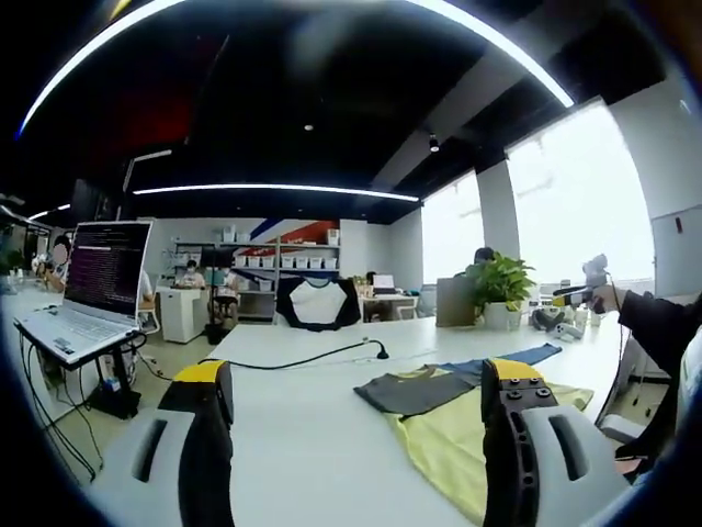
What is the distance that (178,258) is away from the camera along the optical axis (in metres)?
4.51

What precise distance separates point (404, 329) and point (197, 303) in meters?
3.56

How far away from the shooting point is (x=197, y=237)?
475.7 cm

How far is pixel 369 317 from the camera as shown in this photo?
3698mm

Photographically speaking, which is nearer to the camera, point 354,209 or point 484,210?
point 484,210

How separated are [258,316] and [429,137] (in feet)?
15.46

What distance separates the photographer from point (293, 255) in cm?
525.1

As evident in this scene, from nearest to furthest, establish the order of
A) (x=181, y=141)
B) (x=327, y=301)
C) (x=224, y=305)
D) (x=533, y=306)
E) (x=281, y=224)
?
1. (x=533, y=306)
2. (x=327, y=301)
3. (x=181, y=141)
4. (x=224, y=305)
5. (x=281, y=224)

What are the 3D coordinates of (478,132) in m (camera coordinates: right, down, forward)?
(1.565, -1.669, 2.368)

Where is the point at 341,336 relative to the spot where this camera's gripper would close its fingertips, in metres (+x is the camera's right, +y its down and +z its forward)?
(-0.072, 0.279, 0.835)

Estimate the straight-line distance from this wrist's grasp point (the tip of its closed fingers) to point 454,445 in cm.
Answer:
27.0

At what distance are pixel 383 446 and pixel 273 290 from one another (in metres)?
5.09

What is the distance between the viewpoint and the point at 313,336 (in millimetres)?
943

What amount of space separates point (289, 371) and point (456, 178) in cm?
388.5

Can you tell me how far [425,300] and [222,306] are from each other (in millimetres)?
3453

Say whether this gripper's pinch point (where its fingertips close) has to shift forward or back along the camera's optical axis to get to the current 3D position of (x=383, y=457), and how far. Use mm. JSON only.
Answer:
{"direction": "forward", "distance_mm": 97}

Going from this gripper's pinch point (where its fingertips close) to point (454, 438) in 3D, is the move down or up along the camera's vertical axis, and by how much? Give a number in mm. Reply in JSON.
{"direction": "down", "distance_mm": 210}

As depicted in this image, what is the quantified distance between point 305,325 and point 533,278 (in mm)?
2584

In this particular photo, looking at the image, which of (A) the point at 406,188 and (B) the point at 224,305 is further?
(A) the point at 406,188

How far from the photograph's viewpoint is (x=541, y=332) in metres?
0.72

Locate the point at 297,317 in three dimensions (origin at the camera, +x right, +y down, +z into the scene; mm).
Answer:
(-326, 307, 1176)

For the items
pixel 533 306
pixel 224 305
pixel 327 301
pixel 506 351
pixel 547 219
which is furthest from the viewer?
pixel 224 305

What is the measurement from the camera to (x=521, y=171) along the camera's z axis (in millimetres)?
2260

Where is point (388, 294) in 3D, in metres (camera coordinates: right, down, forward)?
(0.471, 0.539, 3.576)

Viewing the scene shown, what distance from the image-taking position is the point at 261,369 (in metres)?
0.52

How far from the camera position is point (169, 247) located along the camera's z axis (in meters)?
4.46

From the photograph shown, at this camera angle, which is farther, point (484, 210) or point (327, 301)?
point (484, 210)
